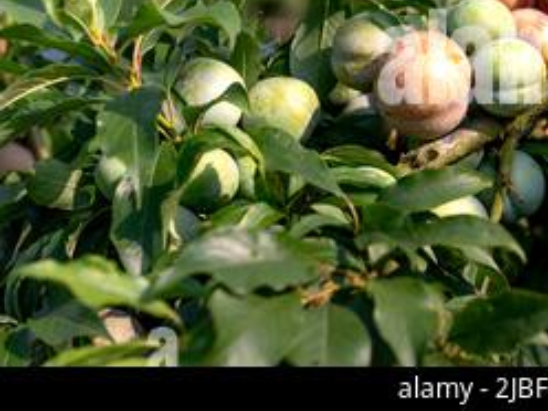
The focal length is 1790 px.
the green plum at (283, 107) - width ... 3 centimetres
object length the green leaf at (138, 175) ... 7 centimetres
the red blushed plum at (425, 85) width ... 5 centimetres
